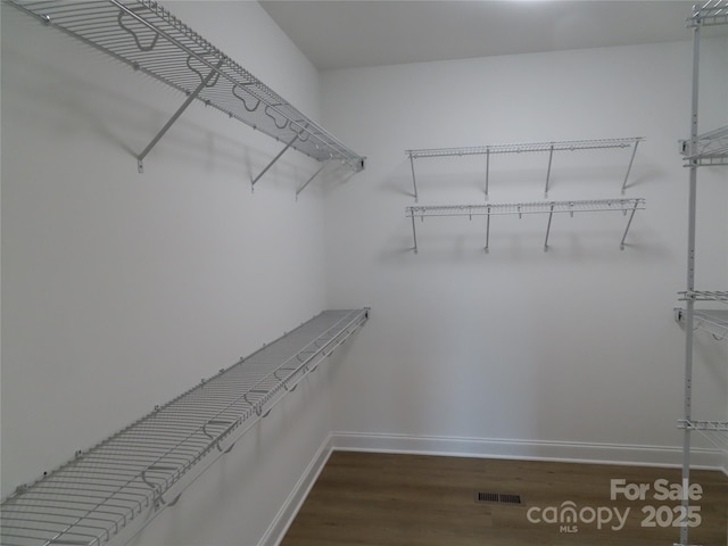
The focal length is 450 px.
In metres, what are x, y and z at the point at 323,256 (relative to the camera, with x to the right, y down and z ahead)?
(-0.28, -0.11, 3.10)

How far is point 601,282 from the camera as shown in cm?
279

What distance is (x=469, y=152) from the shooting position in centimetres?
284

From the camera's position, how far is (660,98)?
8.75ft

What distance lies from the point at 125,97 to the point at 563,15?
7.08ft

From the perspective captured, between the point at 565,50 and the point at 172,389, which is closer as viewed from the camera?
the point at 172,389

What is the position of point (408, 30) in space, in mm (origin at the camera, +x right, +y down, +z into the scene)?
(244, -1316, 2432)

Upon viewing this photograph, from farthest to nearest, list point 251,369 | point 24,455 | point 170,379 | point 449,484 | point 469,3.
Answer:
point 449,484
point 469,3
point 251,369
point 170,379
point 24,455

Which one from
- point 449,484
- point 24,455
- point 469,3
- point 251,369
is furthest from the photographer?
point 449,484

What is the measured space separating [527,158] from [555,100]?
1.27 ft

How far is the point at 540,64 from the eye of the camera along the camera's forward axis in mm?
2779

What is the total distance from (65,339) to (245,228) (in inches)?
39.2

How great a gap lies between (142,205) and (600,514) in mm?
2574

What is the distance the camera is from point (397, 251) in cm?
303

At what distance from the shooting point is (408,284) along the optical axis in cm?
303

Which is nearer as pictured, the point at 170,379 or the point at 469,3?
the point at 170,379

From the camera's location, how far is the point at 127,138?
1248 millimetres

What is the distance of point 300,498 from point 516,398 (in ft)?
4.87

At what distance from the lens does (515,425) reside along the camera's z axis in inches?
116

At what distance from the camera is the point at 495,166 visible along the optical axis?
2.86m

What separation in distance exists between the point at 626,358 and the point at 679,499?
79cm

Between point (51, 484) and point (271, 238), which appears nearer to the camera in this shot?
point (51, 484)

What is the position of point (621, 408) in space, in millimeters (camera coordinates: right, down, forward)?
(1618, 853, 2816)
